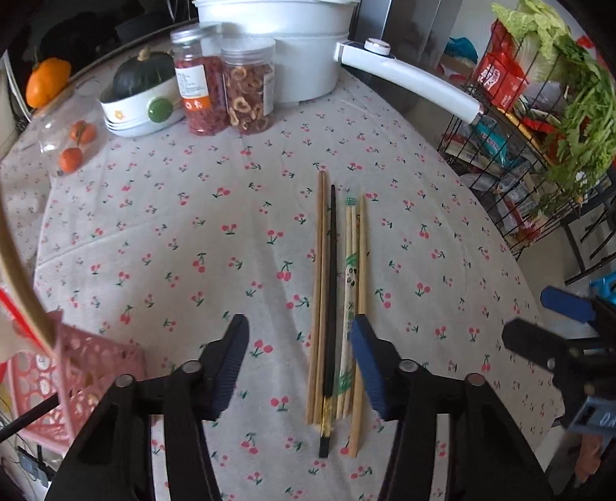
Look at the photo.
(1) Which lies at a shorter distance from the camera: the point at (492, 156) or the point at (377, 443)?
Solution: The point at (377, 443)
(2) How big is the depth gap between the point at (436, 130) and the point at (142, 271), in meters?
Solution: 0.714 m
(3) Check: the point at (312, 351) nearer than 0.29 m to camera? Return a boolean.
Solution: True
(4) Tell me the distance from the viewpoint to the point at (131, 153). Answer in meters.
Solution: 0.245 m
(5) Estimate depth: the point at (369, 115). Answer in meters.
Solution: 0.329 m
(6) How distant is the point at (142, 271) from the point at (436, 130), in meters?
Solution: 1.180 m
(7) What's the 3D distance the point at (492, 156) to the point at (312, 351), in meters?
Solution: 0.444 m
